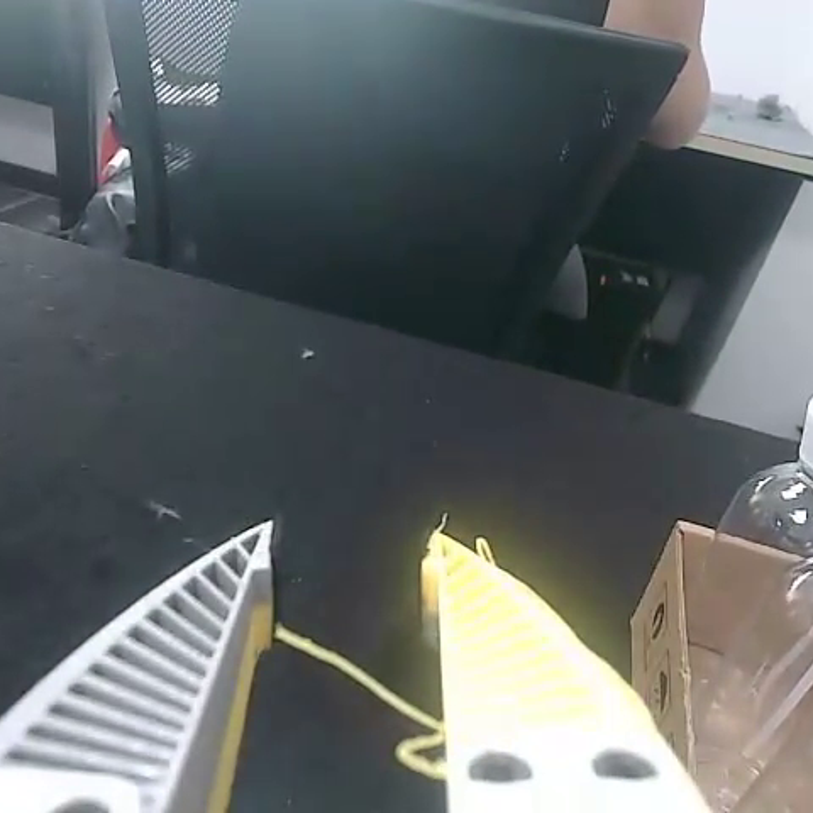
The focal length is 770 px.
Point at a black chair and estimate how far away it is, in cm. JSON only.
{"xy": [397, 153], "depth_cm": 71.7}
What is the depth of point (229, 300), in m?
0.49
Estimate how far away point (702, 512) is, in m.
0.38
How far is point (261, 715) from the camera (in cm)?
24.8
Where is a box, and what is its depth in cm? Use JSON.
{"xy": [671, 619], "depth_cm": 25.5}
